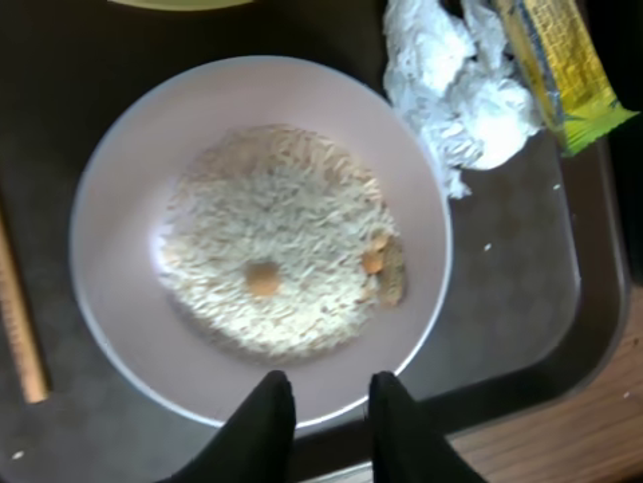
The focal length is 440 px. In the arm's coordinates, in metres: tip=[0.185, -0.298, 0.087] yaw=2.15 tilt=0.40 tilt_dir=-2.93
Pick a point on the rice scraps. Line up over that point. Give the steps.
Rice scraps: at (275, 242)
Going straight down, the gripper lands at: (293, 313)
Offset right in the picture ~ -0.007 m
Offset up in the picture ~ 0.027 m
Picture right, in the arm's axes = (cos(yaw), sin(yaw)) = (cos(2.15), sin(2.15)) = (-0.547, 0.837)
Picture up, in the arm's axes = (-sin(yaw), cos(yaw)) = (-0.837, -0.547)
Move = offset right * picture right + offset up * picture up = -0.007 * (-0.547, 0.837) + 0.027 * (-0.837, -0.547) = (-0.019, -0.021) m
Goal = tip + move = (0.185, -0.298) + (-0.019, -0.021) = (0.166, -0.319) m
Distance to move = sqrt((-0.019)**2 + (-0.021)**2) = 0.028 m
Lined up to begin with (within 0.02 m)? 0.028 >= 0.02, so no
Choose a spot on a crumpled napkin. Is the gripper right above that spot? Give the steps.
Crumpled napkin: at (456, 81)
Going straight down, the gripper lands at: (293, 313)
Offset right in the picture ~ 0.060 m
Offset up in the picture ~ 0.088 m
Picture right, in the arm's axes = (cos(yaw), sin(yaw)) = (cos(2.15), sin(2.15)) = (-0.547, 0.837)
Picture up, in the arm's axes = (-sin(yaw), cos(yaw)) = (-0.837, -0.547)
Move = offset right * picture right + offset up * picture up = 0.060 * (-0.547, 0.837) + 0.088 * (-0.837, -0.547) = (-0.106, 0.002) m
Goal = tip + move = (0.185, -0.298) + (-0.106, 0.002) = (0.079, -0.296) m
Distance to move = sqrt((-0.106)**2 + 0.002**2) = 0.106 m
Lined up (within 0.02 m)? 0.106 >= 0.02, so no
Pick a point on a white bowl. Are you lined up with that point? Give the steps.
White bowl: at (113, 201)
Going straight down, the gripper lands at: (293, 313)
Offset right in the picture ~ -0.060 m
Offset up in the picture ~ 0.042 m
Picture right, in the arm's axes = (cos(yaw), sin(yaw)) = (cos(2.15), sin(2.15)) = (-0.547, 0.837)
Picture up, in the arm's axes = (-sin(yaw), cos(yaw)) = (-0.837, -0.547)
Move = offset right * picture right + offset up * picture up = -0.060 * (-0.547, 0.837) + 0.042 * (-0.837, -0.547) = (-0.002, -0.073) m
Goal = tip + move = (0.185, -0.298) + (-0.002, -0.073) = (0.183, -0.371) m
Distance to move = sqrt((-0.002)**2 + (-0.073)**2) = 0.073 m
Lined up (within 0.02 m)? 0.073 >= 0.02, so no
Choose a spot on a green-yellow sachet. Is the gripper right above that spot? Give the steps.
Green-yellow sachet: at (557, 67)
Going straight down, the gripper lands at: (293, 313)
Offset right in the picture ~ 0.088 m
Offset up in the picture ~ 0.089 m
Picture right, in the arm's axes = (cos(yaw), sin(yaw)) = (cos(2.15), sin(2.15)) = (-0.547, 0.837)
Picture up, in the arm's axes = (-sin(yaw), cos(yaw)) = (-0.837, -0.547)
Move = offset right * picture right + offset up * picture up = 0.088 * (-0.547, 0.837) + 0.089 * (-0.837, -0.547) = (-0.123, 0.025) m
Goal = tip + move = (0.185, -0.298) + (-0.123, 0.025) = (0.062, -0.273) m
Distance to move = sqrt((-0.123)**2 + 0.025**2) = 0.126 m
Lined up (within 0.02 m)? 0.126 >= 0.02, so no
